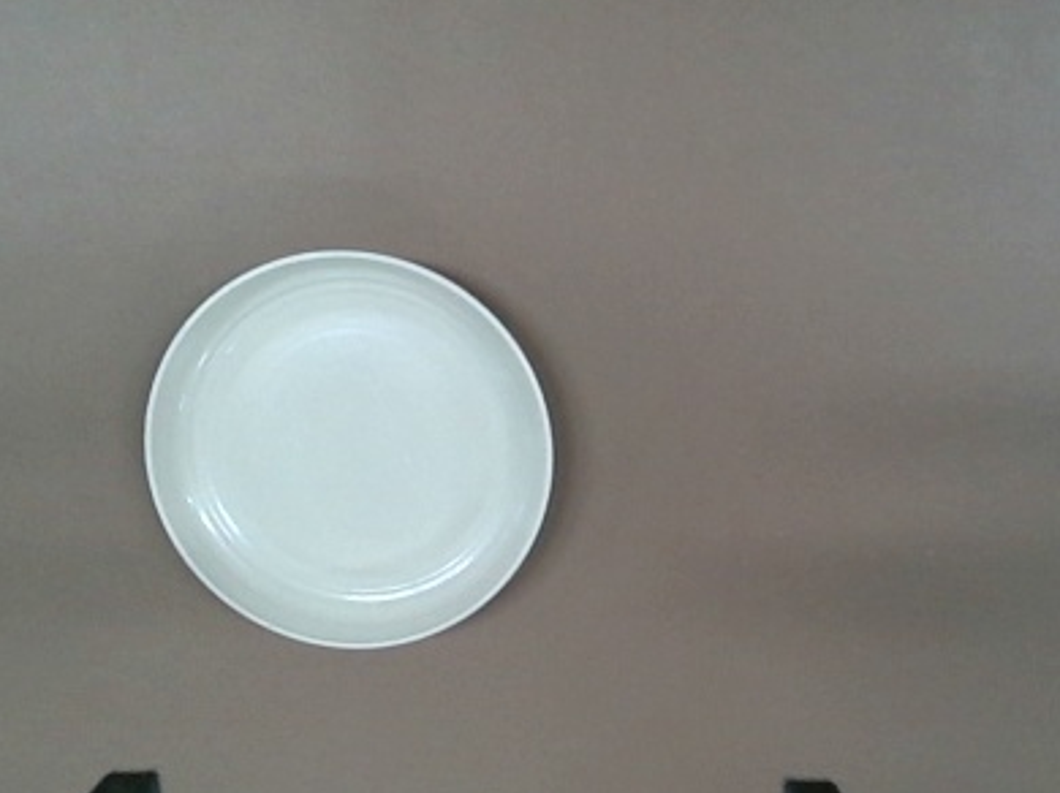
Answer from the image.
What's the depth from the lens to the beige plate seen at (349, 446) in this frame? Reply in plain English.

The beige plate seen at (349, 446) sits 20.9 inches from the camera.

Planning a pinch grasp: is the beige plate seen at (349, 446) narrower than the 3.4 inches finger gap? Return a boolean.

False

